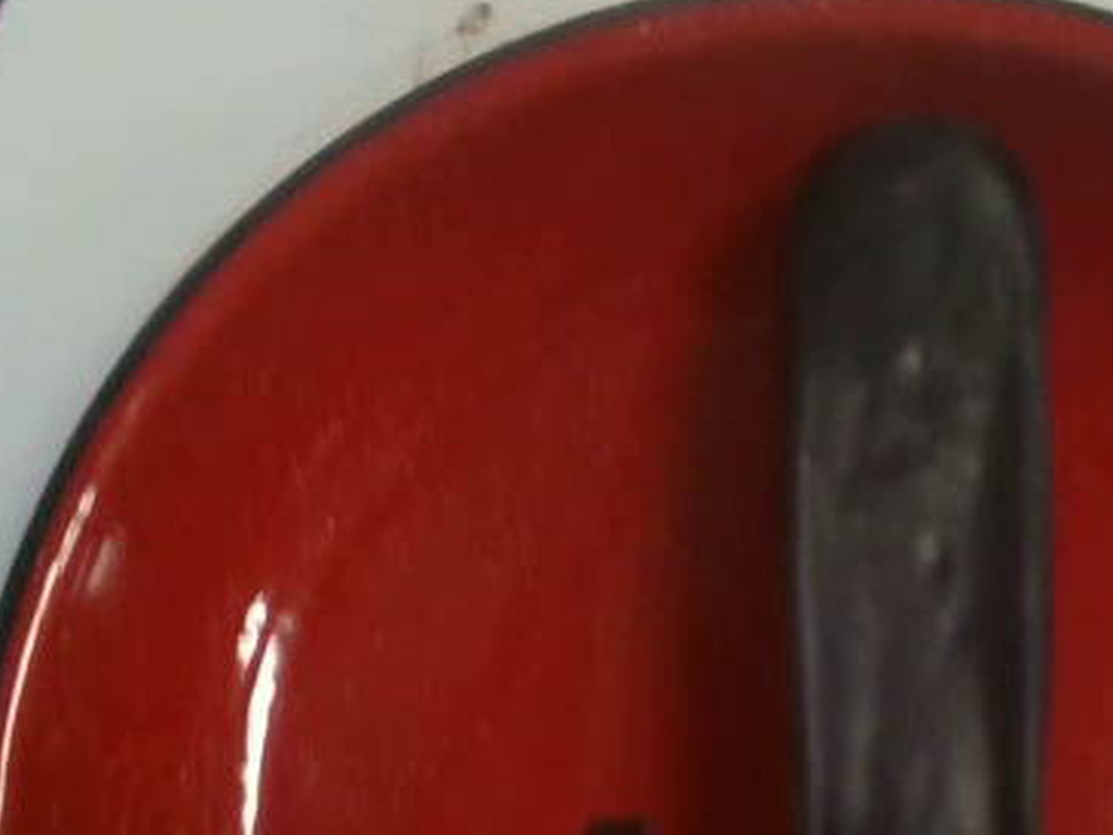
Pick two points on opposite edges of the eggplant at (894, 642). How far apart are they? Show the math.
Real span ≈ 3.5 cm
Endpoints: (795, 645), (1046, 639)
Span in the image = √((1046 - 795)² + (645 - 639)²) = 251 px
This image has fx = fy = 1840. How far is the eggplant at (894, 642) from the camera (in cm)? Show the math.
Depth = focal length · real span / span in the image = 1840 · 3.5 / 251 = 25.7 cm
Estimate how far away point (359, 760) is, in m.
0.279
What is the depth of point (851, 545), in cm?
25.5
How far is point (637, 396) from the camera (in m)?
0.290
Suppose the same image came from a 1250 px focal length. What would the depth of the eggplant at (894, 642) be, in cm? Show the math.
Depth = focal length · real span / span in the image = 1250 · 3.5 / 251 = 17.4 cm
